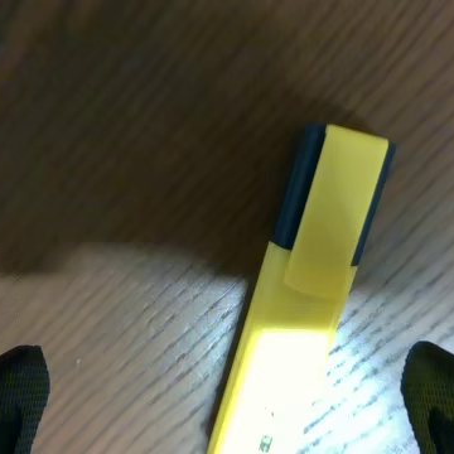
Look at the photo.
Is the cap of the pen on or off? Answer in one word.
on

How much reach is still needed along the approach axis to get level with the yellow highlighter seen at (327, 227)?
Approximately 0.021 m.

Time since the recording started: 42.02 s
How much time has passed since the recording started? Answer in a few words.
42.02 s

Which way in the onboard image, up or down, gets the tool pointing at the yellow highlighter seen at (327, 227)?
Up.

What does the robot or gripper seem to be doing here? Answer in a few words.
reaching for a highlighter

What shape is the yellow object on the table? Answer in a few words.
long, flat and rectangular

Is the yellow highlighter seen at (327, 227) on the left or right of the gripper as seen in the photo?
Right.

